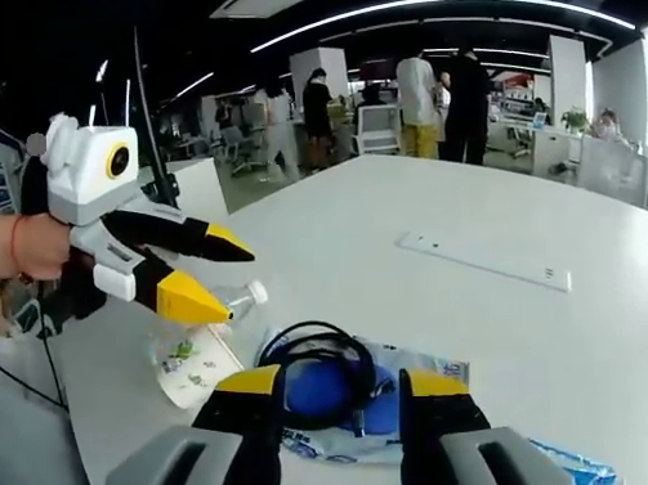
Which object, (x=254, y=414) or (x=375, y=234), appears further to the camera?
(x=375, y=234)

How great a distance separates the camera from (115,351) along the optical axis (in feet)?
0.97

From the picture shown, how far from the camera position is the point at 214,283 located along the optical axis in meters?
0.42

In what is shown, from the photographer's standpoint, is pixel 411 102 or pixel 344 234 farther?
pixel 411 102

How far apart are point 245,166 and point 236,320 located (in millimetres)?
4618

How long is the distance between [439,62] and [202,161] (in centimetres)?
243.0

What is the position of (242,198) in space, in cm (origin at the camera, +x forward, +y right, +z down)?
(328.0, -101.9, -55.2)

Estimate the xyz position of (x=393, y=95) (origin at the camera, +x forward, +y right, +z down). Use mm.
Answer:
(3033, 863, -1889)

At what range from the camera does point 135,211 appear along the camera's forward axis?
18.9 cm

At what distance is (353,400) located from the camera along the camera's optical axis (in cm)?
19.8

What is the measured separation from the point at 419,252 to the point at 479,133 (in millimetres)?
2243

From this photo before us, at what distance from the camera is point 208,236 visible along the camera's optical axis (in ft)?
0.69

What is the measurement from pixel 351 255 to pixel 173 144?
5.57m

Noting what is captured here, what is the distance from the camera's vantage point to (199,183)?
180.4 cm

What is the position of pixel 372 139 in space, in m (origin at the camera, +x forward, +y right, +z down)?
(2.683, 0.504, -1.088)

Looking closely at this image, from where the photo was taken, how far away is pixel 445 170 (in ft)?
2.57

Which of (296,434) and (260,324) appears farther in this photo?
(260,324)

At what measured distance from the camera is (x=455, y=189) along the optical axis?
632 millimetres

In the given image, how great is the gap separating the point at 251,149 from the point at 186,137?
165.6 cm

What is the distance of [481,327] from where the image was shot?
0.858 ft

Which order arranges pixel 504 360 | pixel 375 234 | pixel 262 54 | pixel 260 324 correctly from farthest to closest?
pixel 262 54 → pixel 375 234 → pixel 260 324 → pixel 504 360

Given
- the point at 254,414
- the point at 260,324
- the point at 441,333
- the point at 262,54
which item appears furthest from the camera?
the point at 262,54

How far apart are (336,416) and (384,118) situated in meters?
2.88
